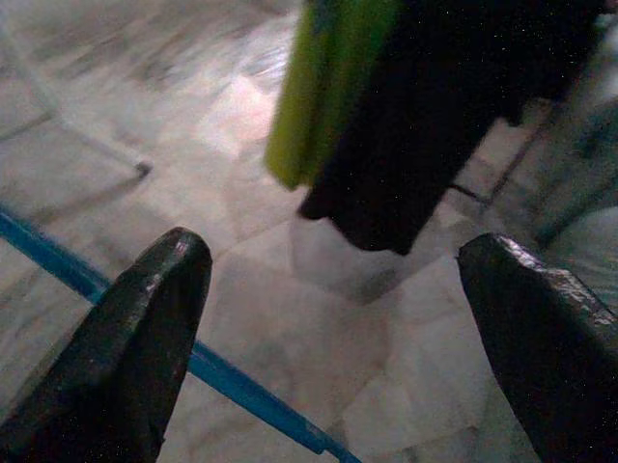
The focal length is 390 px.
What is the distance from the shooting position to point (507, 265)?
3.18 inches

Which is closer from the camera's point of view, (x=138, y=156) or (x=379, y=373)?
(x=379, y=373)

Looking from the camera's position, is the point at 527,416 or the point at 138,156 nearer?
the point at 527,416

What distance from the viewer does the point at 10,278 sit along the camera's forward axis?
2.639 ft

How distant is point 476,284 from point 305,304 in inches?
30.84

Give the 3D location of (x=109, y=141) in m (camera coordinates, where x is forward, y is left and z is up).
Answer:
(1.042, 0.534, 0.229)

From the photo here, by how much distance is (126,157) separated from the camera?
3.249 feet

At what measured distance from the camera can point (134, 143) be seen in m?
1.052

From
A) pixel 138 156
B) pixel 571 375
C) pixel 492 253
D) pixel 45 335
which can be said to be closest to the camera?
pixel 571 375

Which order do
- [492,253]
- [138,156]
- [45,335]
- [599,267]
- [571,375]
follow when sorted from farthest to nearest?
1. [138,156]
2. [45,335]
3. [599,267]
4. [492,253]
5. [571,375]

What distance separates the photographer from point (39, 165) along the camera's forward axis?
956mm

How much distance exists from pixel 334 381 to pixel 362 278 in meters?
0.244

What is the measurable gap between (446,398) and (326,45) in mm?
706

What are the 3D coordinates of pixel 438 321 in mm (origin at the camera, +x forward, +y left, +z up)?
(885, -293, -215)

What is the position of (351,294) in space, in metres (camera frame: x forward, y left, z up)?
(0.889, -0.097, -0.154)

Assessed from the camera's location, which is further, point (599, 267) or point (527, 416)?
point (599, 267)

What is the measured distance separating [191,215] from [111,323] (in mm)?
917

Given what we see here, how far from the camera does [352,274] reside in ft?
3.012

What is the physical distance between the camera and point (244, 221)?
0.956 metres

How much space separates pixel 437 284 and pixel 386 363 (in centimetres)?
24.1

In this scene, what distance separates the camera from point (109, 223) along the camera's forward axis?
2.934ft

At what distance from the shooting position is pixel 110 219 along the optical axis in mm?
900

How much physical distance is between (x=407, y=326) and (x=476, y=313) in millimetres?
816
